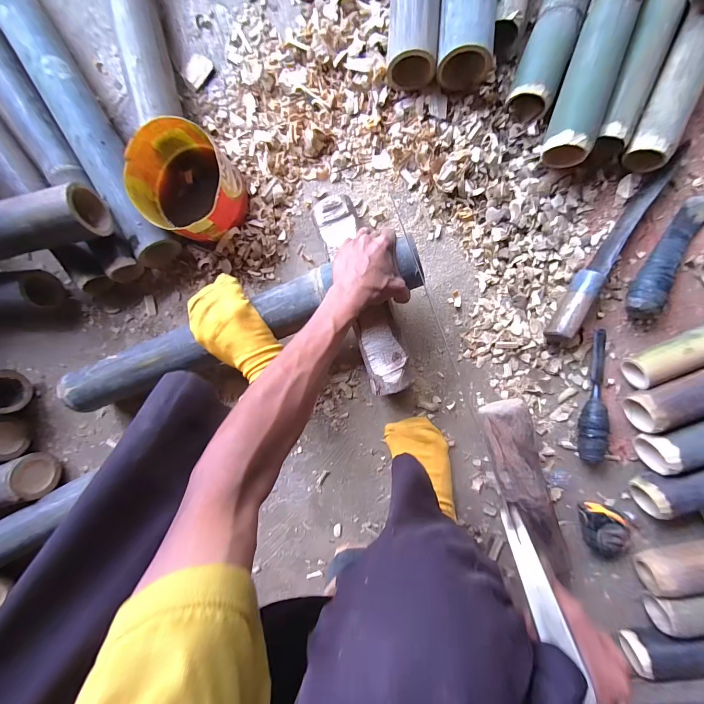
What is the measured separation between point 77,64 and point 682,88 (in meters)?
0.891

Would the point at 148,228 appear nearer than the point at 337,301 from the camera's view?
No

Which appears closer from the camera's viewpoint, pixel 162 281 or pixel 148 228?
pixel 148 228

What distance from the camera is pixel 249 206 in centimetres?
51.5

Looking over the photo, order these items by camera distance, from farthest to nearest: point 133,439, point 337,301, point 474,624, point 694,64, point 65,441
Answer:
1. point 65,441
2. point 694,64
3. point 337,301
4. point 133,439
5. point 474,624

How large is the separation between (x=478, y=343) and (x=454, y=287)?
99mm

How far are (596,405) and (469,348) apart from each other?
0.654 feet

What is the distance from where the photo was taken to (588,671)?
239 mm

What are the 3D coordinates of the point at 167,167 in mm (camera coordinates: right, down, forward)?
(-289, -289, 487)

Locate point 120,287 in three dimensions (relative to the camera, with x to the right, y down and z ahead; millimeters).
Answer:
(-423, -118, 568)

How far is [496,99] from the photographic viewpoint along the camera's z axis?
1.522ft

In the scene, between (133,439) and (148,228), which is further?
(148,228)

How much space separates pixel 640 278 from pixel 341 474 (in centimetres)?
55.4

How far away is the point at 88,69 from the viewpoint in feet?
1.677

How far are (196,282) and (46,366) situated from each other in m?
0.336

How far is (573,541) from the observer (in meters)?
0.500

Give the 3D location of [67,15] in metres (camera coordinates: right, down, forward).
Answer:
(-0.462, -0.546, 0.505)

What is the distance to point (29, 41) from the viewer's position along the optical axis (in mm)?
454

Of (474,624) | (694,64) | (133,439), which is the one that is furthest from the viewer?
(694,64)

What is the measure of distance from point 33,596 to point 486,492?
540 mm

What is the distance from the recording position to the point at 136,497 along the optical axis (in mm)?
233

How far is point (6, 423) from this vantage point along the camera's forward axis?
0.562 m

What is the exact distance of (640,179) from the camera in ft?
1.480
